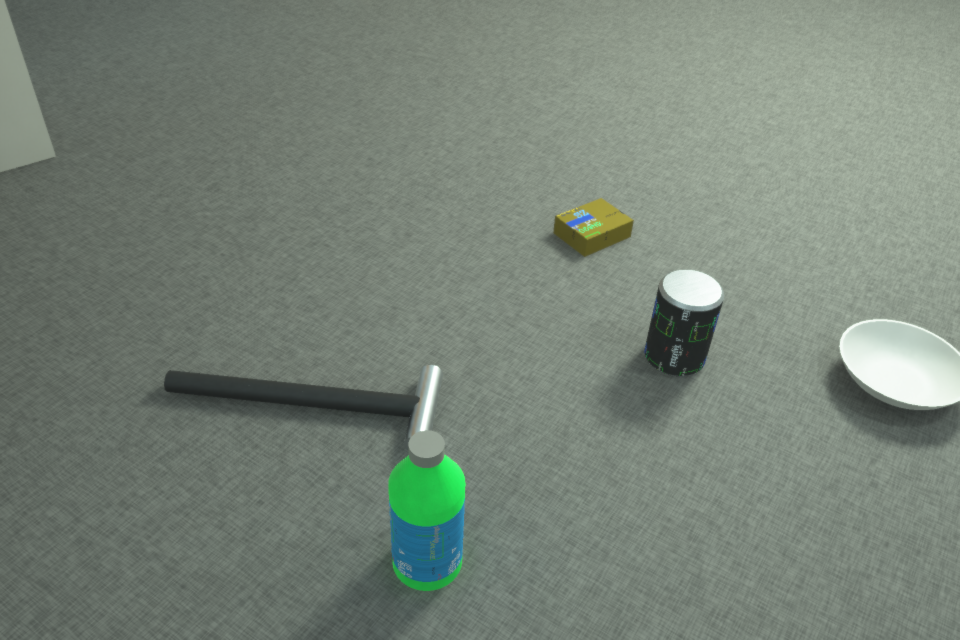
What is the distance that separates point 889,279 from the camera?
1176 millimetres

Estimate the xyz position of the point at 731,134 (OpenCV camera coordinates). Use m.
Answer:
(0.437, -0.323, 1.476)

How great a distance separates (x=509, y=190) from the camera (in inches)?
51.70

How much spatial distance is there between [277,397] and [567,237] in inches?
18.97

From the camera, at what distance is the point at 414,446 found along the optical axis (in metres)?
0.70

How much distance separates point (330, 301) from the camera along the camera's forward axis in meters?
1.10

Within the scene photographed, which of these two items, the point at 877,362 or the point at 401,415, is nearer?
the point at 401,415

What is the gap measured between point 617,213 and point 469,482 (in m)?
0.51

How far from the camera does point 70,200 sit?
1.25 meters

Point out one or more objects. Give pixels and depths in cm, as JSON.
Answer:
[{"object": "can", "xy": [683, 322], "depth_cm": 95.6}, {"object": "hammer", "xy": [320, 395], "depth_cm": 93.8}]

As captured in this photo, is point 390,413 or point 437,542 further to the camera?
point 390,413

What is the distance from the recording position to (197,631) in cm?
74.9

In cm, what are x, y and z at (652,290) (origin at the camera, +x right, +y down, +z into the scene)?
(23.1, -4.0, 113.8)

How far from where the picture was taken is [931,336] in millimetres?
1035

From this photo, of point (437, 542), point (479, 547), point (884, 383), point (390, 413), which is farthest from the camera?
point (884, 383)

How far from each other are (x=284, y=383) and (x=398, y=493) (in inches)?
11.20

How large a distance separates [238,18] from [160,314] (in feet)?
3.14

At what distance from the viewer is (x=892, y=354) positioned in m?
1.05
